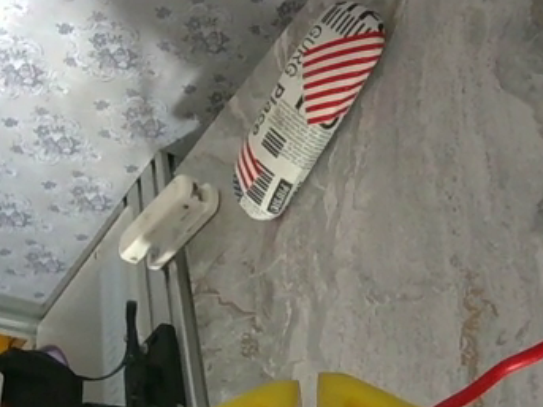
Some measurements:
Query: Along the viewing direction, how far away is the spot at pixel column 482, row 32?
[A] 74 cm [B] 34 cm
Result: [B] 34 cm
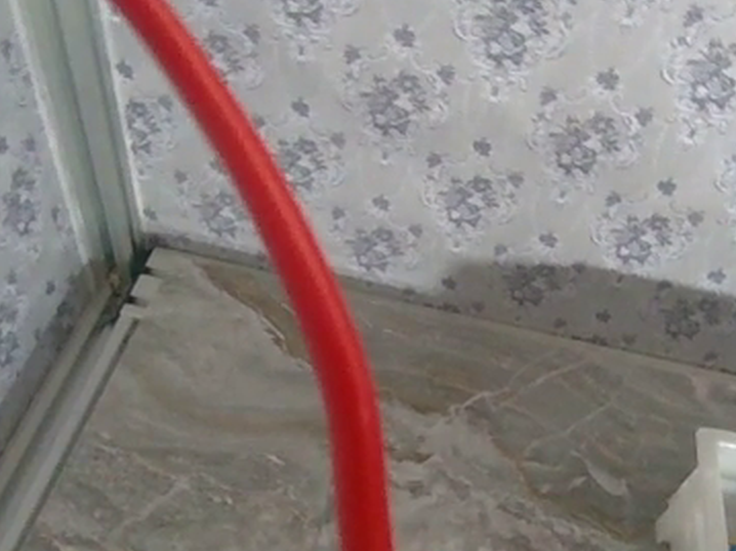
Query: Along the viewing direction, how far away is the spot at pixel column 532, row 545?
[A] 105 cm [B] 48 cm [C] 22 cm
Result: [B] 48 cm
